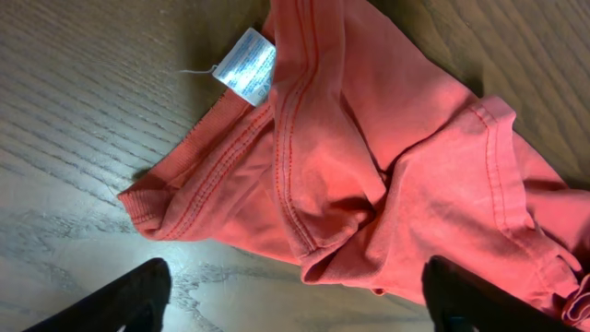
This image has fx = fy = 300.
How far off is the surface at (300, 15) from whoever took this picture? Reply in plain English. -> Measured from the camera, the surface at (300, 15) is 153 mm away.
Please tell me whether the white label at pixel (246, 63) or the surface at (541, 171) is farther from the camera. Reply in plain English. -> Between the white label at pixel (246, 63) and the surface at (541, 171), the object deeper in the scene is the surface at (541, 171).
Please report the distance between the lens and the surface at (396, 82). Reply in plain English. -> The surface at (396, 82) appears at a camera distance of 175 mm.
Figure out whether the surface at (274, 246) or the surface at (442, 300) is nearer the camera. Reply in plain English. -> Comparing the surface at (442, 300) and the surface at (274, 246), the smaller distance from the camera belongs to the surface at (442, 300).
Find the distance between the surface at (442, 300) and the white label at pixel (246, 63). Reply in plain English. -> From the surface at (442, 300) to the white label at pixel (246, 63) it is 134 mm.
Taking 200 mm as the threshold, is the surface at (219, 187) beyond it from the camera? True or false? -> False
